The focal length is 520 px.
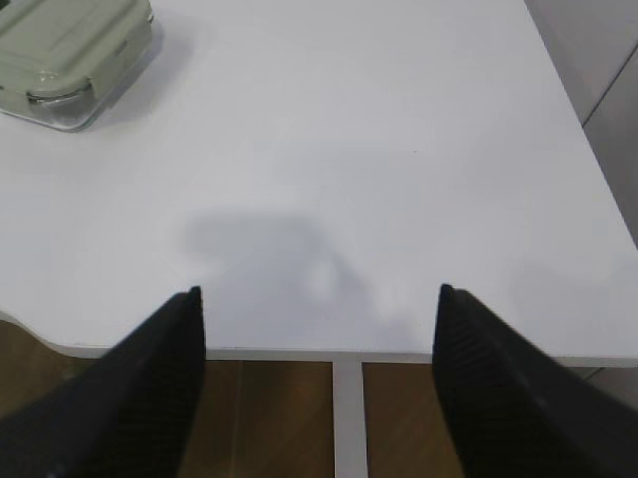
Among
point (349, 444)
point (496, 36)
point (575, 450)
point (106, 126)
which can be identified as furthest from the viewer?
point (349, 444)

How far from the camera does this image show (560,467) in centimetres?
6.5

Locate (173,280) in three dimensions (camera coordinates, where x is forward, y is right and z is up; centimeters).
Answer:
(34.5, -9.6, -2.7)

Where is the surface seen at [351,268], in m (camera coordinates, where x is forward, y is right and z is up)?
(0.363, 0.023, -0.021)

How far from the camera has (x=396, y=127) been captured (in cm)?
44.6

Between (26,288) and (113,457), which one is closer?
(113,457)

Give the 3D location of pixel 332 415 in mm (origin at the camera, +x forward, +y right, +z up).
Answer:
(1142, 29, -380)

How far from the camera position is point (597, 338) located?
1.146ft

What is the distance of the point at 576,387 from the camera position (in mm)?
80

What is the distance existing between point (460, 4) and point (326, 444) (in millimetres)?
888

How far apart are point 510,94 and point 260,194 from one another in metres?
0.266

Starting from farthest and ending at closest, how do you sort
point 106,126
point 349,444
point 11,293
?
1. point 349,444
2. point 106,126
3. point 11,293

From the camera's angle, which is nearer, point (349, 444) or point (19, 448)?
point (19, 448)

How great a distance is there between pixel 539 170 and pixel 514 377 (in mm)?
391

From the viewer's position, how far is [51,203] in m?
0.370

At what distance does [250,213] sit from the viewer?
14.98 inches

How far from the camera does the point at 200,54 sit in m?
0.476

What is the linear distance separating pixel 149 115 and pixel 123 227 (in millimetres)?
113

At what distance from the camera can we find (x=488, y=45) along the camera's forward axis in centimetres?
52.6

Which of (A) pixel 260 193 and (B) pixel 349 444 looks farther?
(B) pixel 349 444

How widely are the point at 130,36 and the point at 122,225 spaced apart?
0.154m

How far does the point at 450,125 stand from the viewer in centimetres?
45.4

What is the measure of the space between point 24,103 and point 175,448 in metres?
0.344
